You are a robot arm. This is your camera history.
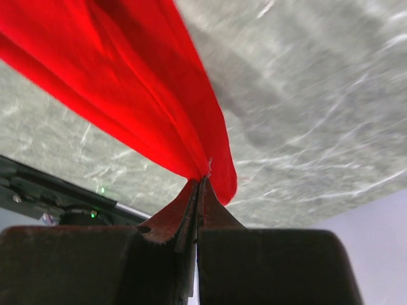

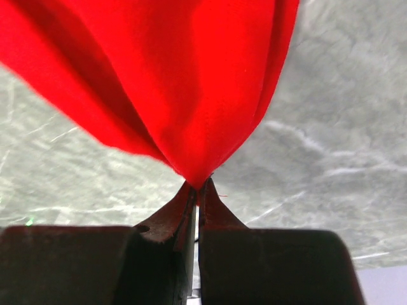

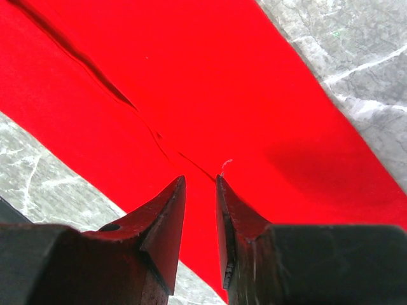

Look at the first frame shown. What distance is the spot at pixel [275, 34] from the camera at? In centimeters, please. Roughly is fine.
16 centimetres.
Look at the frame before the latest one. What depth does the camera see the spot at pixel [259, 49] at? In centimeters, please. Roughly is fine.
9 centimetres.
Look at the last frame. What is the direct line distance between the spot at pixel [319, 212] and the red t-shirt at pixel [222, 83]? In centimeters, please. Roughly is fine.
13 centimetres.
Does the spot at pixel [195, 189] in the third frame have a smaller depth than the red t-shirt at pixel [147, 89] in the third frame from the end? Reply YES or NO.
NO.
